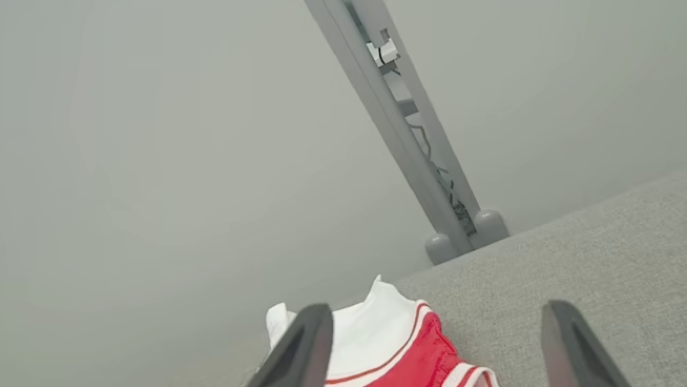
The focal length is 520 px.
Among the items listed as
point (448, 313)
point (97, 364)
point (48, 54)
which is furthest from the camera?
point (97, 364)

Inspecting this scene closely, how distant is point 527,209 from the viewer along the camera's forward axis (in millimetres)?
669

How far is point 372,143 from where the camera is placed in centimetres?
65.4

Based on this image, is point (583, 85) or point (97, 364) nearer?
point (583, 85)

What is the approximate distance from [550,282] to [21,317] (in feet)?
2.673

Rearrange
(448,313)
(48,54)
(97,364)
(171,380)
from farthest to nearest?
(97,364) > (48,54) > (171,380) > (448,313)

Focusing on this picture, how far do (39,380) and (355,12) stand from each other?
771mm

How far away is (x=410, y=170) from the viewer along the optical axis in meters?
0.666

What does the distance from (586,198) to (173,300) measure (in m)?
0.601

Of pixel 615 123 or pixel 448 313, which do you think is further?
pixel 615 123

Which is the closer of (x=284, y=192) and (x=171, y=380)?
(x=171, y=380)

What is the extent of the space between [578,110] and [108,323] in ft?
2.398

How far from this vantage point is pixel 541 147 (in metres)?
0.627

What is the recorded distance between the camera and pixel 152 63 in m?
0.649

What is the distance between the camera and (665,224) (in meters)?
0.306

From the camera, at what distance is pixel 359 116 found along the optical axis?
0.643m

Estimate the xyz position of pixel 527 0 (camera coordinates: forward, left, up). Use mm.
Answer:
(560, -196, 205)

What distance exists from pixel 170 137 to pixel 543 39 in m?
0.451

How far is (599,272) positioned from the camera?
0.970 feet

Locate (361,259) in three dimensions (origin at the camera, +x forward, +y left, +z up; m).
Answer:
(0.727, -0.025, -0.092)

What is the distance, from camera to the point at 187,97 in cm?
66.0

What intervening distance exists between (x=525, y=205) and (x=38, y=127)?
609 mm

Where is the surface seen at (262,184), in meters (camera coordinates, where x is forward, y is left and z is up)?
(0.696, 0.102, 0.009)
